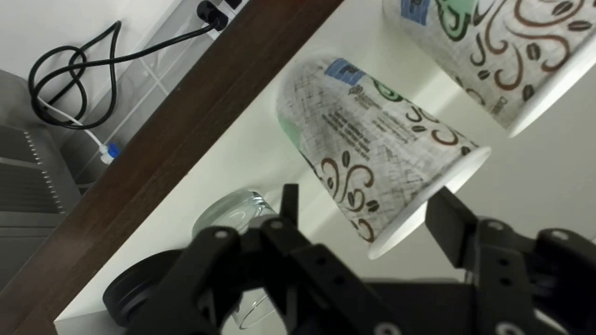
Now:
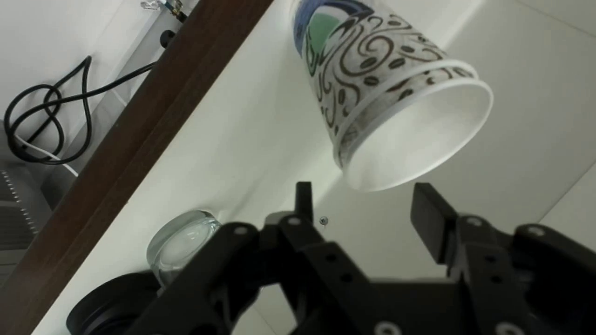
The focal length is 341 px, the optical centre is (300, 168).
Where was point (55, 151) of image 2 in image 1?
[77, 116]
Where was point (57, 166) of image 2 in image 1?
[78, 131]
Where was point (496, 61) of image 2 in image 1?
hidden
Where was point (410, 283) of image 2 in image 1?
on the gripper
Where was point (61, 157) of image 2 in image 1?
[83, 123]
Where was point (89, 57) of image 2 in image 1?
[119, 22]
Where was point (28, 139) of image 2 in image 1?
[49, 101]
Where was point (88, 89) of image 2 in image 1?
[116, 55]
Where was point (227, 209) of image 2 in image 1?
[274, 191]
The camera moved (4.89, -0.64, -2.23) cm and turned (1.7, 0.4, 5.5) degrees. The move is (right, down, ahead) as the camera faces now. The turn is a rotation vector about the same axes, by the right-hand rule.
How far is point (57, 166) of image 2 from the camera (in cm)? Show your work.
Match in image 1: (78, 131)
Lens distortion: small
Corrected for the turn = (78, 131) rotated by (-1.7, -0.4, -5.5) degrees = (73, 163)
Parallax in x = 73 − 57 = 16 px
Pixels from centre = 73 − 300 = -227 px
Depth = (focal length × move right − pixels from centre × move ahead) / parallax = (341 × 4.89 − (-227) × (-2.23)) / 16 = (1667.49 − 506.21) / 16 = 1161.28 / 16 = 72.6 cm
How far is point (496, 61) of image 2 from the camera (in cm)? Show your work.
Match in image 1: hidden, so can't triangulate
Estimated depth ≈ 45.6 cm
